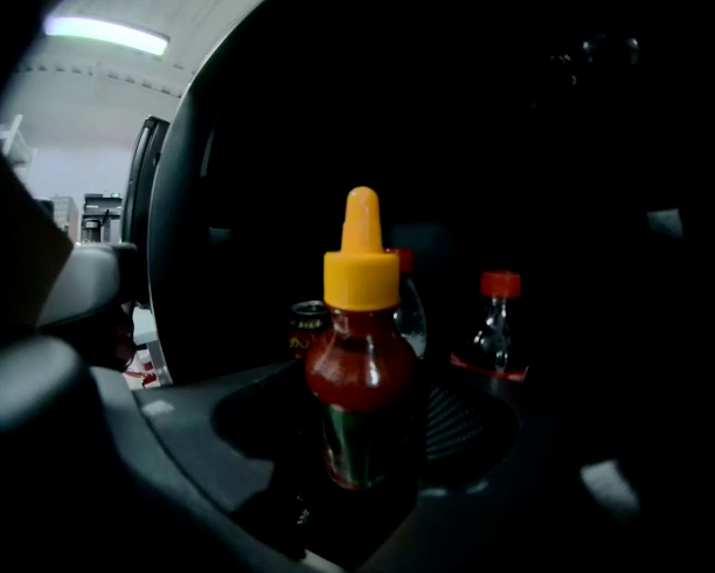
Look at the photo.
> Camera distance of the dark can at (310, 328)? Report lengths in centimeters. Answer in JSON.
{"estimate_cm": 17.2}
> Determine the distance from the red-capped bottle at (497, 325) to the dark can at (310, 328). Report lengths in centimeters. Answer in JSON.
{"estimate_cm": 15.9}
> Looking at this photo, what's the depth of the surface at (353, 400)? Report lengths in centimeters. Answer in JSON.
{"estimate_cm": 6.4}
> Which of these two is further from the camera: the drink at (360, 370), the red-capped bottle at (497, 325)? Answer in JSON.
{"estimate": "red-capped bottle"}
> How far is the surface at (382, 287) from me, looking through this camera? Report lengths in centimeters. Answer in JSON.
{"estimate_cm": 6.4}
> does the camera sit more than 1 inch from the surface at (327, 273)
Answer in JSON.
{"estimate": true}
